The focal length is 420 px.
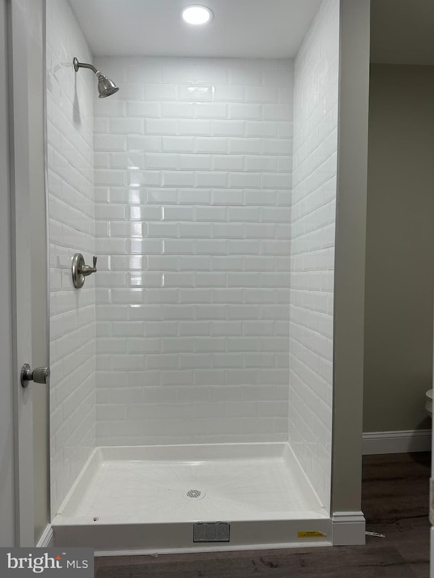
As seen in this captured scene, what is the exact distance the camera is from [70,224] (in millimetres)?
2156

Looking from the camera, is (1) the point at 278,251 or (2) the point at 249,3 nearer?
(2) the point at 249,3

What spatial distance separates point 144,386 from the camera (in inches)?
108

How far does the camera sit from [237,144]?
2.70 meters

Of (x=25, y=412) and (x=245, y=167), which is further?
(x=245, y=167)

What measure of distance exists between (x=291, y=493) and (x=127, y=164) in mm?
2175

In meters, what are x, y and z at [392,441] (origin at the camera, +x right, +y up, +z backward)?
(1.26, -1.09, -3.03)

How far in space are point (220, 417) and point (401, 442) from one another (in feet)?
4.43

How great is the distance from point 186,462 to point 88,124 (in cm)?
217

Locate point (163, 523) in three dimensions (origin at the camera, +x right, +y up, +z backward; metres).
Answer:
(-0.24, -1.06, -1.92)

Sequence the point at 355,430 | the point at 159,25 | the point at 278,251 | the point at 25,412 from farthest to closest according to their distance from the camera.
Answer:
the point at 278,251 > the point at 159,25 > the point at 355,430 > the point at 25,412

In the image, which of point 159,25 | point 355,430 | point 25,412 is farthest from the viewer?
point 159,25

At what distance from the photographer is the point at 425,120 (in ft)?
9.70

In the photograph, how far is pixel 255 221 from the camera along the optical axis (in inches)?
107

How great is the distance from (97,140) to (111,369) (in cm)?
144

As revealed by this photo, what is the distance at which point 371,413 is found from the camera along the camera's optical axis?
3.02 meters

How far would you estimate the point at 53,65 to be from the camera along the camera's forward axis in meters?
1.91

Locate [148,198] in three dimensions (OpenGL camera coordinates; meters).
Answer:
(-0.43, 0.57, -2.67)

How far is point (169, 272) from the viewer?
8.89 feet

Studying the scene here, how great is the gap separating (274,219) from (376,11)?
1274 mm

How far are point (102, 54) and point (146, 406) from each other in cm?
223

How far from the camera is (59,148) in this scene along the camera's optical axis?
1.98 metres

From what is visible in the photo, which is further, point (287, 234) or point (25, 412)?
point (287, 234)
